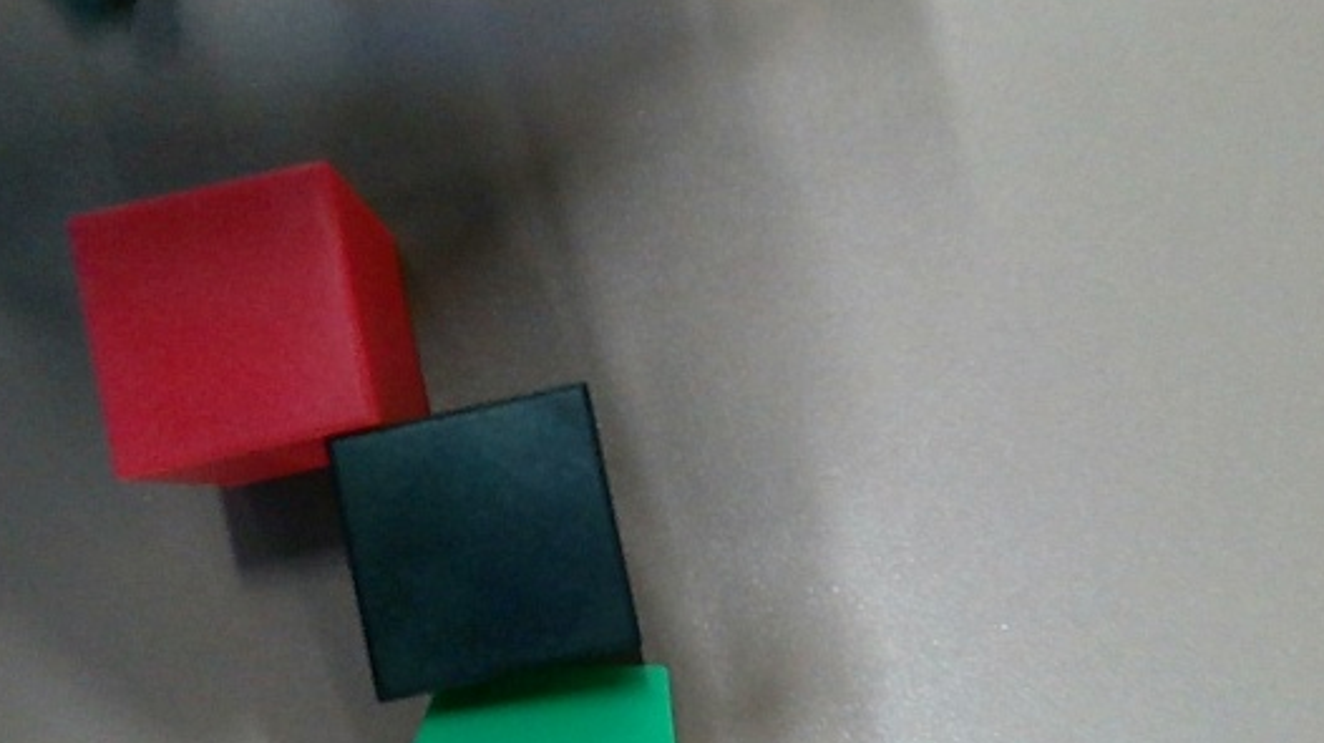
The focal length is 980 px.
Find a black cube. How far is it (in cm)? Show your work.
Location: (479, 525)
Endpoints: (456, 412), (509, 674)
Apparent size = sqrt((509 - 456)^2 + (674 - 412)^2) = 267 px
Real size: about 3.4 cm
Distance = focal length * real size / apparent size = 980 * 3.4 / 267 = 12.5 cm
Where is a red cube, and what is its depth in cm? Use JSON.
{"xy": [250, 338], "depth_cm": 12.2}
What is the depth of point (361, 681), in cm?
16.2
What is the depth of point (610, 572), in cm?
12.3
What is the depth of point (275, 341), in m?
0.122
